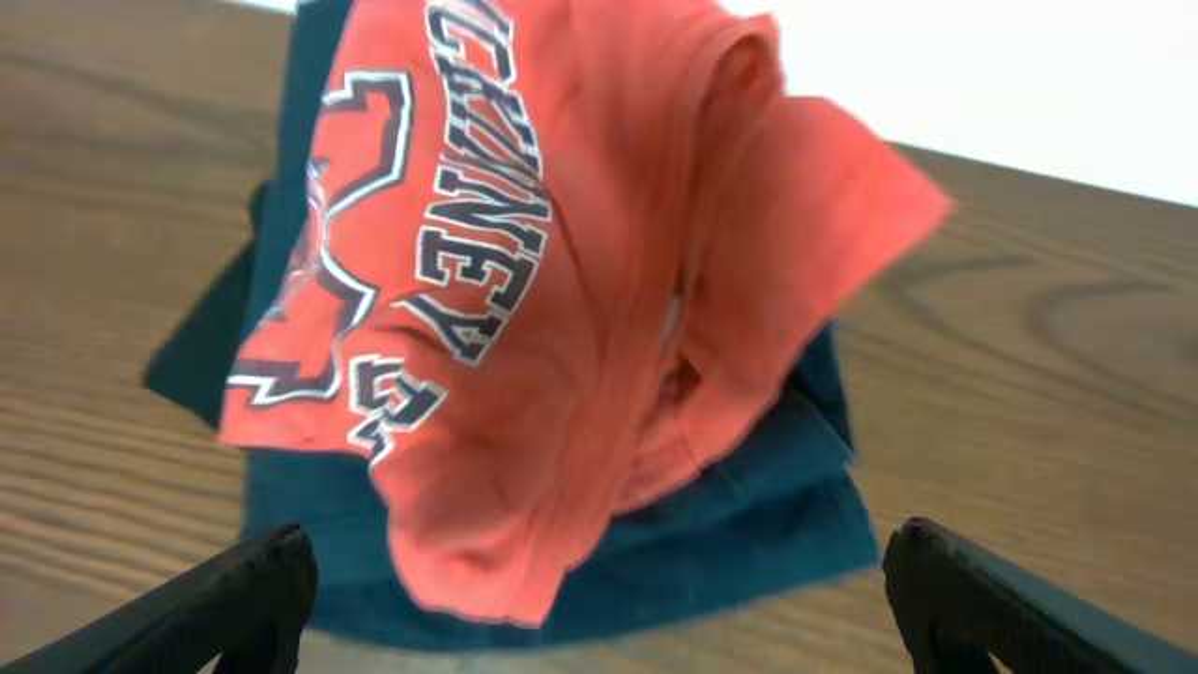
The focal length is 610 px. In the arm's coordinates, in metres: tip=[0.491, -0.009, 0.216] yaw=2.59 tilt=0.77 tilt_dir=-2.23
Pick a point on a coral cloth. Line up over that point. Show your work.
Coral cloth: pixel (575, 175)
Spot straight below the gripper: (562, 542)
Gap right in the image: about 0.000 m
Gap up in the image: about 0.136 m
Image right, in the arm's axes = (cos(yaw), sin(yaw)) = (cos(2.59), sin(2.59)) = (-0.852, 0.524)
Image up, in the arm's axes = (-sin(yaw), cos(yaw)) = (-0.524, -0.852)
Move = gap right * image right + gap up * image up = 0.000 * (-0.852, 0.524) + 0.136 * (-0.524, -0.852) = (-0.071, -0.116) m
New position = tip + move = (0.491, -0.009) + (-0.071, -0.116) = (0.420, -0.125) m
Distance to move = sqrt((-0.071)^2 + (-0.116)^2) = 0.136 m
Already lined up (within 0.02 m)? 0.136 >= 0.02, so no
